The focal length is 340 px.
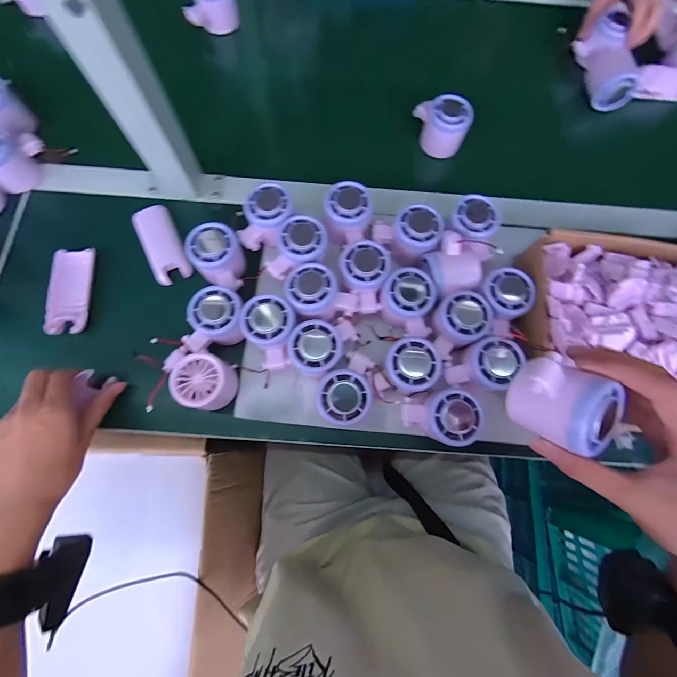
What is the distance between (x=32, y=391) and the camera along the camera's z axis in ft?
1.058

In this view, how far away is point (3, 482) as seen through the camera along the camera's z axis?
0.290m

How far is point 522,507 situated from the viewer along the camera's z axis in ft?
2.444

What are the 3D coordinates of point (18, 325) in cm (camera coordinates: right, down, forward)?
(-36.6, -1.4, 39.0)

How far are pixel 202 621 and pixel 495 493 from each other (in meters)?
0.438

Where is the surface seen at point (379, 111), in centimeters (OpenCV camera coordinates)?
(9.6, -52.4, 78.8)

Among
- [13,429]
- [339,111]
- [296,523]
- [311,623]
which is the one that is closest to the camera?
[311,623]

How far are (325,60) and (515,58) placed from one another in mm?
373

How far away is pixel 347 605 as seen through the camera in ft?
0.963

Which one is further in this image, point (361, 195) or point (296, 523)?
point (296, 523)

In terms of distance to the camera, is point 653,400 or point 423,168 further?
point 423,168

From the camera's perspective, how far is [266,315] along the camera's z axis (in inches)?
13.84

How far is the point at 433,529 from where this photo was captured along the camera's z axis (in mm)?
452

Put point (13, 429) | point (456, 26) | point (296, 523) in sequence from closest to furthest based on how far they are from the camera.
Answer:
point (13, 429), point (296, 523), point (456, 26)

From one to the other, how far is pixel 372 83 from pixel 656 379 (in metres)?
0.814

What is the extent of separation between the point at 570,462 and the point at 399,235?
0.871 feet

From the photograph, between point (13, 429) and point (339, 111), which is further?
point (339, 111)

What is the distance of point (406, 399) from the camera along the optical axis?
36.1 cm

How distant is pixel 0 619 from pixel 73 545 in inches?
2.38

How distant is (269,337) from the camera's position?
34.9cm

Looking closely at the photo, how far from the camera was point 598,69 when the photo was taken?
1.656 feet

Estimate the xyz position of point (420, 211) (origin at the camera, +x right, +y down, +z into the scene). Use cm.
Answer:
(9.5, -14.6, 39.2)

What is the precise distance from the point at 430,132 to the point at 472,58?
0.356m
